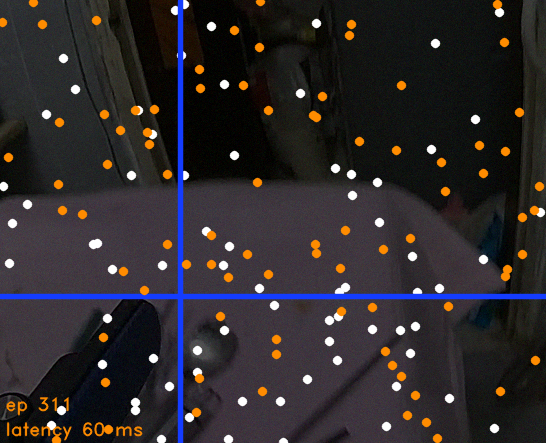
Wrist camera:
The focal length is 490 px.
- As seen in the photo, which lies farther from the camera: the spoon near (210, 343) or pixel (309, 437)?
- The spoon near (210, 343)
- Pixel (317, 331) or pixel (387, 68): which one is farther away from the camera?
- Pixel (387, 68)
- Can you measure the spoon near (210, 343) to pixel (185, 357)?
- 22 mm
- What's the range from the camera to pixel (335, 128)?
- 1783 mm
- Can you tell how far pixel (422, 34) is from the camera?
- 998 mm
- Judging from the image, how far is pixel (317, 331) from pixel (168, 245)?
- 168 mm
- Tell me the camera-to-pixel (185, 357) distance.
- 318 mm
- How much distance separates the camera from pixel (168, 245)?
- 426 mm
